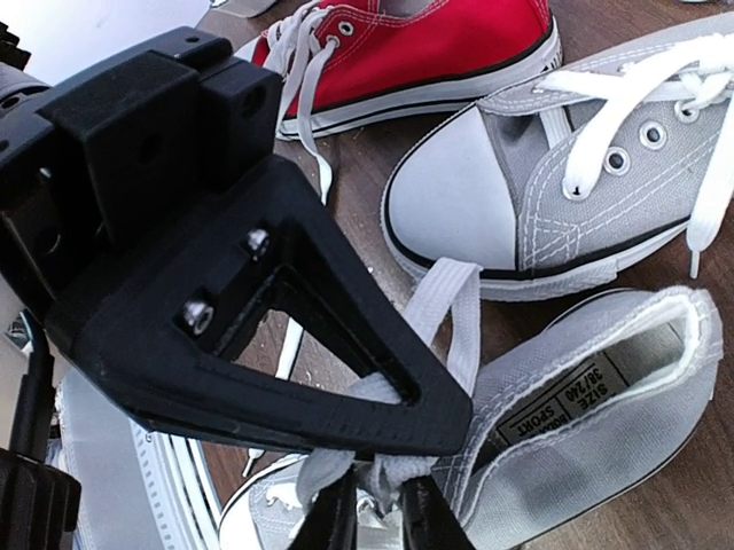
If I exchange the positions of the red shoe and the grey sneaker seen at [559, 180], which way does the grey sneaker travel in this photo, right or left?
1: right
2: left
2
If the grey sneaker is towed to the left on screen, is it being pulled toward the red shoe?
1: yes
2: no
1
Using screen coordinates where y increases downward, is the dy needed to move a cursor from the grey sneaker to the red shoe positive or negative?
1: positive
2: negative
2
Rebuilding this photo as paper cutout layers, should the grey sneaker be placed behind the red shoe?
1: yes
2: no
2
